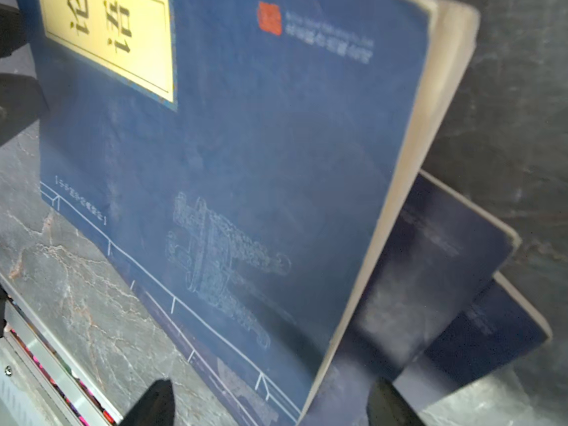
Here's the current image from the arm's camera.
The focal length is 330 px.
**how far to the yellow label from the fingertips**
5.2 inches

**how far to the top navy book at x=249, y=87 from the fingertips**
3.2 inches

